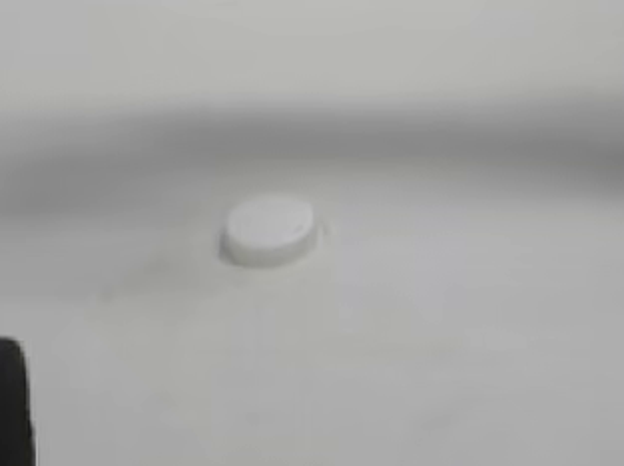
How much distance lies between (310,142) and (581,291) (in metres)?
0.155

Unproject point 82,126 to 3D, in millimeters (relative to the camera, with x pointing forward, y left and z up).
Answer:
(503, 117, 55)

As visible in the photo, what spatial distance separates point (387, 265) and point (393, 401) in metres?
0.073

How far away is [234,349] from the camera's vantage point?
14.98 inches

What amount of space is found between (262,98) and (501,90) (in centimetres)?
12.9

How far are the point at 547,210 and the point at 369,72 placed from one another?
14.9 cm

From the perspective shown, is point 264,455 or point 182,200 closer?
point 264,455

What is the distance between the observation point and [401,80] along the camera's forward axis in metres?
0.537

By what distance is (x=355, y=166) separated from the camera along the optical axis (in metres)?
0.469

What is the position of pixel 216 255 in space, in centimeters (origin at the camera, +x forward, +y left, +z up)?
(42.2, 4.1, -0.9)

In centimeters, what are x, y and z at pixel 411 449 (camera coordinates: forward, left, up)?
(34.3, -3.4, -7.2)

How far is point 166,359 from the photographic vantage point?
1.235 ft

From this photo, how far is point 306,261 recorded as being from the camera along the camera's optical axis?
16.55 inches

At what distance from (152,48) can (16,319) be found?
0.735 ft

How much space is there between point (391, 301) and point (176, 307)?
86 millimetres

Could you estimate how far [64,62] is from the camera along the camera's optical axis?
55.9 centimetres

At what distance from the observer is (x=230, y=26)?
0.589 metres

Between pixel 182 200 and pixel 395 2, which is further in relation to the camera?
pixel 395 2

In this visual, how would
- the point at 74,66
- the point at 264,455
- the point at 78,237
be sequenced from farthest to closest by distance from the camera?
the point at 74,66, the point at 78,237, the point at 264,455

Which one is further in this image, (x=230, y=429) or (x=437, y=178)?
(x=437, y=178)

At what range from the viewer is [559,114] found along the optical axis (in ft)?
1.647

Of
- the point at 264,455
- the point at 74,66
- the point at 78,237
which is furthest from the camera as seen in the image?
the point at 74,66

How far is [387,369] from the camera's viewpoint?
0.370 meters
